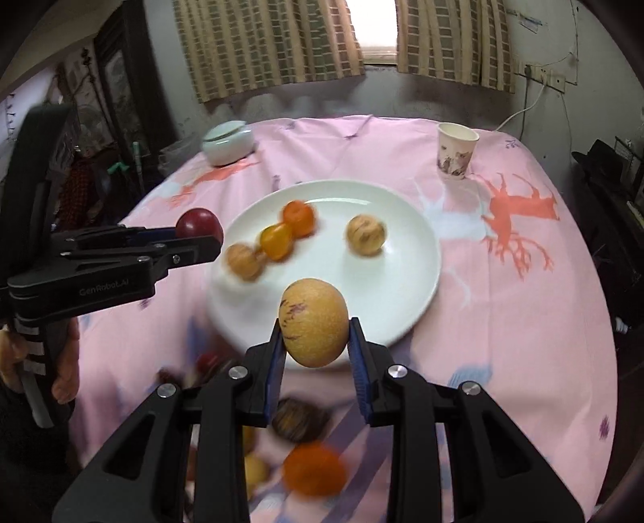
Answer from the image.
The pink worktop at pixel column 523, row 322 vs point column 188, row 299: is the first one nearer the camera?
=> Yes
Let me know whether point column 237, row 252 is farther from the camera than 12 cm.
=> Yes
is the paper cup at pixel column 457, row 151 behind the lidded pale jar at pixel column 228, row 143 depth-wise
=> No
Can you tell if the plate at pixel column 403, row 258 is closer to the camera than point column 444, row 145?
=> Yes
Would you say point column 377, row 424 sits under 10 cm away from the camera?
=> Yes
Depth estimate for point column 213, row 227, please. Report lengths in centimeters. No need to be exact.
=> About 17 cm
